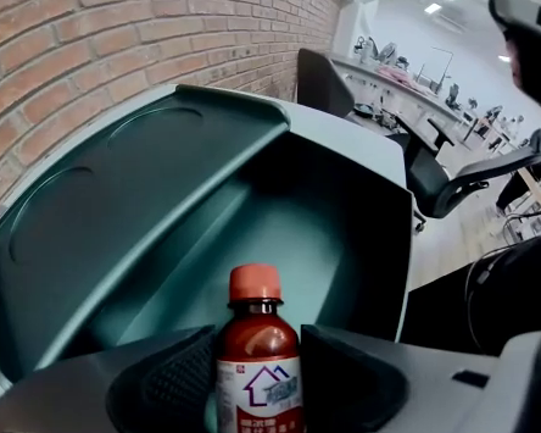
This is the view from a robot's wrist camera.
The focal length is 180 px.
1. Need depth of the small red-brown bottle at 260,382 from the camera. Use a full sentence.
The picture puts the small red-brown bottle at 260,382 at a depth of 6.3 cm.
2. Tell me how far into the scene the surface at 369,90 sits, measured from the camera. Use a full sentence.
The surface at 369,90 appears at a camera distance of 242.5 cm.
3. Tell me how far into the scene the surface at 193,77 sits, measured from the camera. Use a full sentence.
The surface at 193,77 is at a depth of 50.2 cm.
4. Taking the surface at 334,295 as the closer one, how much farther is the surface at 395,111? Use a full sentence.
The range offset of the surface at 395,111 beyond the surface at 334,295 is 230.9 cm.
